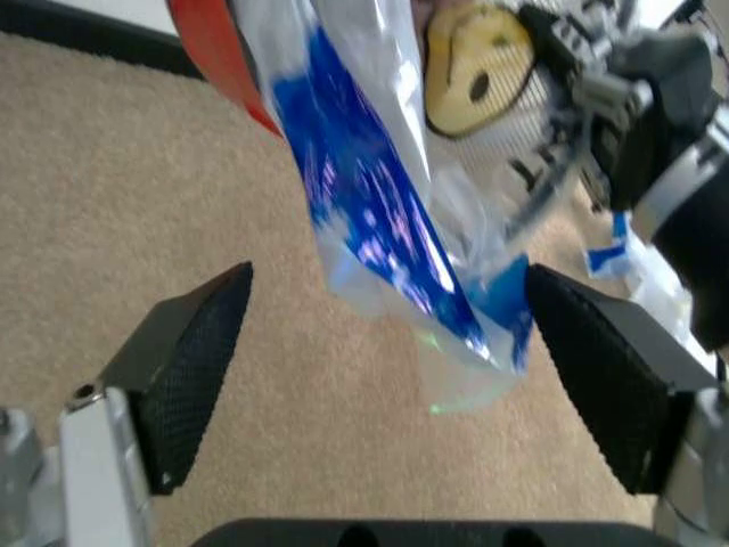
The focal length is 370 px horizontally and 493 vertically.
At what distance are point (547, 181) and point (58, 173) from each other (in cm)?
53.0

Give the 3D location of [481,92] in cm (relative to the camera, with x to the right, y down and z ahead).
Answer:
(8.4, -9.5, 25.6)

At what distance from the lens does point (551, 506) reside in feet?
1.81

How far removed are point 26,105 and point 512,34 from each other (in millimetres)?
552

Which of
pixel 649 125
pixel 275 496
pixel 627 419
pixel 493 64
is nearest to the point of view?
pixel 627 419

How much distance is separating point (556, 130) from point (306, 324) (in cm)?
35.0

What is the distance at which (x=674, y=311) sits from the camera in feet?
2.21

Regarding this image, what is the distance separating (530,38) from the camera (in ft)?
0.81

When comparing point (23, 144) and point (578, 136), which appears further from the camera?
point (23, 144)

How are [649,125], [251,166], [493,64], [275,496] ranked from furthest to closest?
1. [251,166]
2. [275,496]
3. [493,64]
4. [649,125]

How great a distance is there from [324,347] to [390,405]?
108mm

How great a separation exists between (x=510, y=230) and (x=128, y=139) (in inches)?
19.77

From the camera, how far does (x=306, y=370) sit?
1.547 feet

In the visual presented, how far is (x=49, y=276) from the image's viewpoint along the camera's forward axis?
413mm

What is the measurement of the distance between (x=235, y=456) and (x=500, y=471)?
0.37 metres

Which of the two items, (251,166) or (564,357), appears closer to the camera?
(564,357)

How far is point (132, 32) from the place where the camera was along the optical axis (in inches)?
19.31

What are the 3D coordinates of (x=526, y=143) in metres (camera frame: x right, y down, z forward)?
(0.103, -0.061, 0.229)

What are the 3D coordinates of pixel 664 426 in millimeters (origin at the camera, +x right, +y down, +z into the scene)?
(61, 23, 73)

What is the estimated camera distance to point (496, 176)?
0.721 feet

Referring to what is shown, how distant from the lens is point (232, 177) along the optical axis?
0.53 metres

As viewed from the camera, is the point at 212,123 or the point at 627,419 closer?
the point at 627,419

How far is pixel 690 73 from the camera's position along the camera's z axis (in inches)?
6.62
